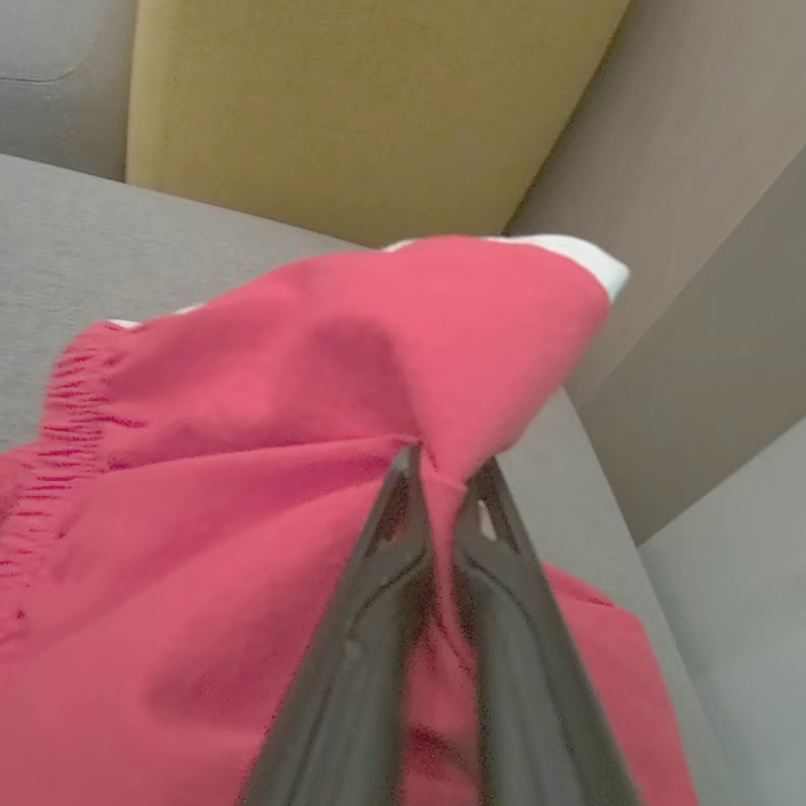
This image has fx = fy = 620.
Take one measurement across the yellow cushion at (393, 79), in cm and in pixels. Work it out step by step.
Physical size: about 31.8 cm
Edges: (131, 79), (587, 79)
Apparent size = 587 - 131 = 456 px
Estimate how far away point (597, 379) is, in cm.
44.0
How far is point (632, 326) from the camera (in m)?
0.415
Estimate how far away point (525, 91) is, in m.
0.424
